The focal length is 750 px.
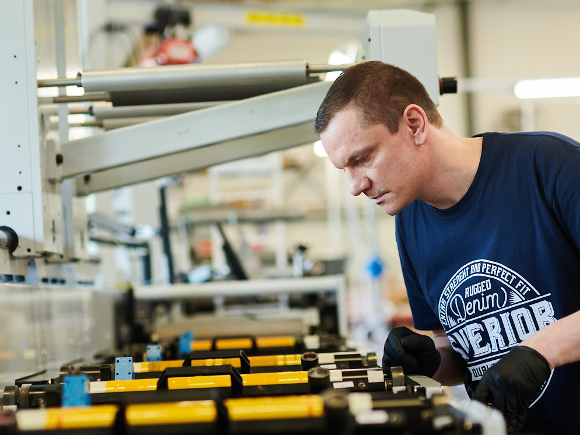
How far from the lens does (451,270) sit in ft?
4.95

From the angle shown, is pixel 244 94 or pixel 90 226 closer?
pixel 244 94

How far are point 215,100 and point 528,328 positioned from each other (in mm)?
956

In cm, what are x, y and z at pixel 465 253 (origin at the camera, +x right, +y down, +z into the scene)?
(34, 7, 147)

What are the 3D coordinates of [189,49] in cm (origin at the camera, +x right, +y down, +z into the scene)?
(-41, -67, 305)

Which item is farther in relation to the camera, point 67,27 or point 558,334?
point 67,27

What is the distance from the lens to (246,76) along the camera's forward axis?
1730 mm

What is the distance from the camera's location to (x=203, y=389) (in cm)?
90

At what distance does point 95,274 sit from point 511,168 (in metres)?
1.73

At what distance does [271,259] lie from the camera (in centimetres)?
693

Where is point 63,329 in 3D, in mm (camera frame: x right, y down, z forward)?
(-577, 284, 1869)

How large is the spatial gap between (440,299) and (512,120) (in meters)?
7.17

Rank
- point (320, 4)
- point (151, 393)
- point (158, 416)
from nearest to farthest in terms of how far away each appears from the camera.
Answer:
1. point (158, 416)
2. point (151, 393)
3. point (320, 4)

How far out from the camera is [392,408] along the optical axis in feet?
2.59

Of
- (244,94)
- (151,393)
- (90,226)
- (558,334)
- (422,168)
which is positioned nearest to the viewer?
(151,393)

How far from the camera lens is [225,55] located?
29.3ft

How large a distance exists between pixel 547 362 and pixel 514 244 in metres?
0.30

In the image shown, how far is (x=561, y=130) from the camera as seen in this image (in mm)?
8462

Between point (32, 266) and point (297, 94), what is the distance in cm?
72

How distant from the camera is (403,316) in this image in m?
6.66

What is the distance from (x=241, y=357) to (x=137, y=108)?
2.90 ft

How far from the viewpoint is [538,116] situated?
825cm
